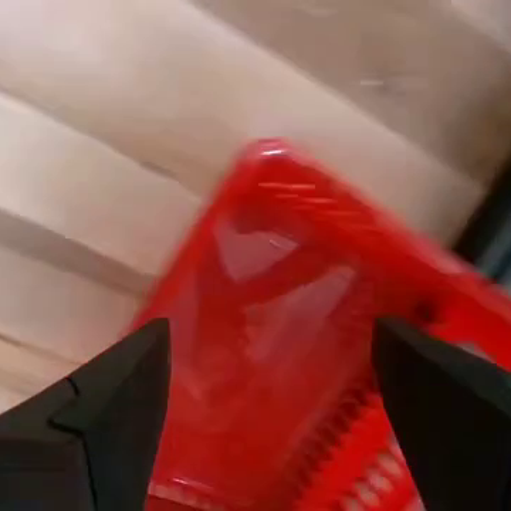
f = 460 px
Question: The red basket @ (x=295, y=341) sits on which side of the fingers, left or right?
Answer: right

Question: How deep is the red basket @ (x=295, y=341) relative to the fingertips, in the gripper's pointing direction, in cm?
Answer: 6.5

